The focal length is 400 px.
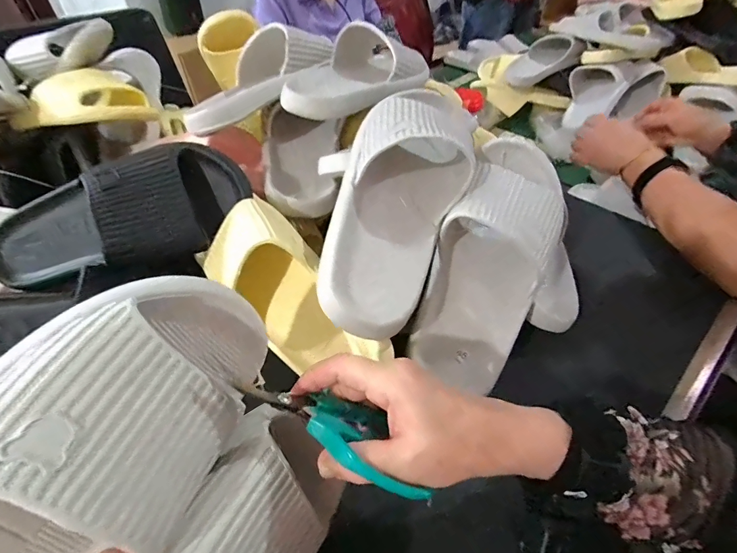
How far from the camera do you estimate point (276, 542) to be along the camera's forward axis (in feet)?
0.769

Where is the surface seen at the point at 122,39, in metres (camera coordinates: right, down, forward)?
(-0.677, -0.650, 1.086)

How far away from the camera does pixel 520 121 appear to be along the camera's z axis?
3.658ft

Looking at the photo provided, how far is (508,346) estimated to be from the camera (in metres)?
0.374

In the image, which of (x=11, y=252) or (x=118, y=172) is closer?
(x=118, y=172)

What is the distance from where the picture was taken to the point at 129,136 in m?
0.588

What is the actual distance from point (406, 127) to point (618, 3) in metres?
1.224

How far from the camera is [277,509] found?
23.5cm

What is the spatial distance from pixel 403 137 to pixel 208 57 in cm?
50.2

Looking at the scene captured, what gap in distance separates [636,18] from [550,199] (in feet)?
3.824

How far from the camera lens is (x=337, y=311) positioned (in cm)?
31.7

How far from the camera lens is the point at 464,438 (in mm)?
232

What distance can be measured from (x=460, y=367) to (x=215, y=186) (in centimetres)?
30.0

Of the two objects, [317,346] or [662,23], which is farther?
[662,23]

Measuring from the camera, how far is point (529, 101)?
104.5cm

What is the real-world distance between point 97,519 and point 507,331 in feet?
1.085

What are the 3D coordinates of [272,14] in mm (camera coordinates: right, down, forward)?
(-272, -739, 1114)

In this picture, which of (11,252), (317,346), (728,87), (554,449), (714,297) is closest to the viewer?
(554,449)

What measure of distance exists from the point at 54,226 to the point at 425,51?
6.270 ft

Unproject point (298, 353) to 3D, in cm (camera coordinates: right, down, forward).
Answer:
(-6.5, 7.1, 36.5)

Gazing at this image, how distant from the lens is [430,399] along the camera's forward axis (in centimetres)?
23.8

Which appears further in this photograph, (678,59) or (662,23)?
(662,23)

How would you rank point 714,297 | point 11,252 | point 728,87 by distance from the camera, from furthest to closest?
point 728,87
point 714,297
point 11,252
